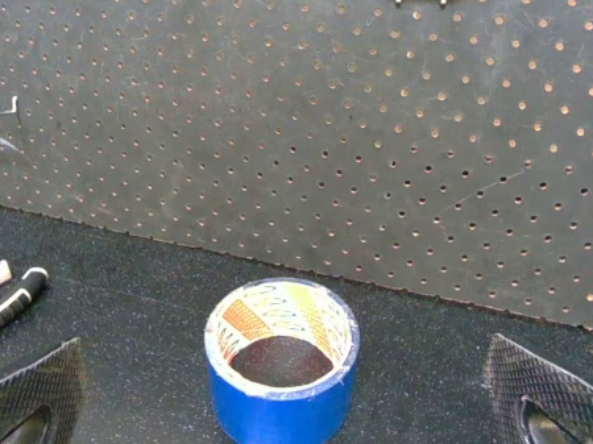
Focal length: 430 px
The tape roll seen at (281, 357) lies roughly 20 cm from the fingertips.
